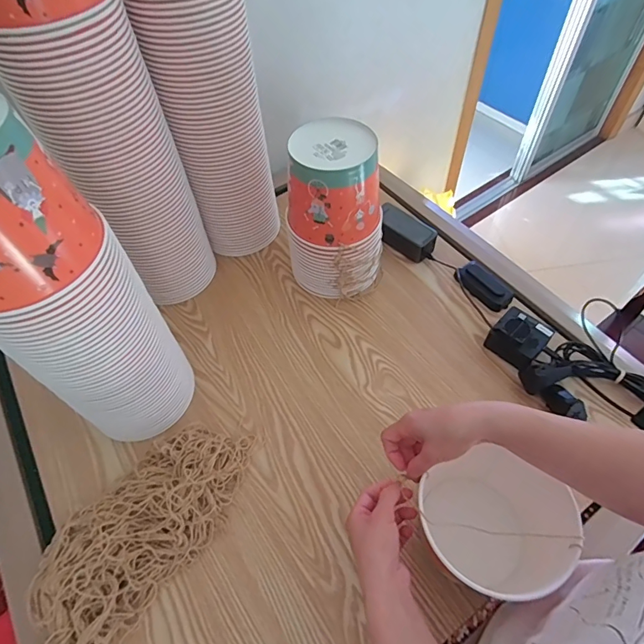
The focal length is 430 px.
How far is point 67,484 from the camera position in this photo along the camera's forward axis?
0.62m

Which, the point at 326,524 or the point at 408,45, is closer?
the point at 326,524

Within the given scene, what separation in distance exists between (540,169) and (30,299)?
91.27 inches

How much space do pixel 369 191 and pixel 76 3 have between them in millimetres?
404

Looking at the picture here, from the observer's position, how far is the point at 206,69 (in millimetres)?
603

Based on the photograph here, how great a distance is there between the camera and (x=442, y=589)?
0.54 metres

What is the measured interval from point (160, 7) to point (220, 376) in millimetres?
510

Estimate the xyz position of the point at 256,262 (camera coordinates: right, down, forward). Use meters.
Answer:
(-0.129, -0.116, 0.855)

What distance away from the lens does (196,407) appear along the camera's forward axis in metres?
0.68

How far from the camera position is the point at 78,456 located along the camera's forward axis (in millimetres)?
644

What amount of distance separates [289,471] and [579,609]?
36.6cm

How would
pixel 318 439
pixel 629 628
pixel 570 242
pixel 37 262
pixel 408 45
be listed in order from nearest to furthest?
1. pixel 629 628
2. pixel 37 262
3. pixel 318 439
4. pixel 408 45
5. pixel 570 242

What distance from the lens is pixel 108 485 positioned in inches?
24.33

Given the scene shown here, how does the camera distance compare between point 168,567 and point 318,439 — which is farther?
point 318,439

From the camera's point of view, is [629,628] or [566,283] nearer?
[629,628]

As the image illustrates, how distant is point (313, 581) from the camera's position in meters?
0.55

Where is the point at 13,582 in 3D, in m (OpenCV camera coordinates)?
(-0.395, 0.333, 0.555)

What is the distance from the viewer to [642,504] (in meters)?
0.38

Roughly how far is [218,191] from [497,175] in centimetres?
195.3

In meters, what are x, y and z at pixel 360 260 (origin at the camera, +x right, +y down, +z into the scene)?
(0.064, -0.102, 0.717)

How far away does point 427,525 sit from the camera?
456mm

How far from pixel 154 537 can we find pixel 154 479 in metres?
0.07

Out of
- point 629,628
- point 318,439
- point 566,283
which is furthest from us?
point 566,283
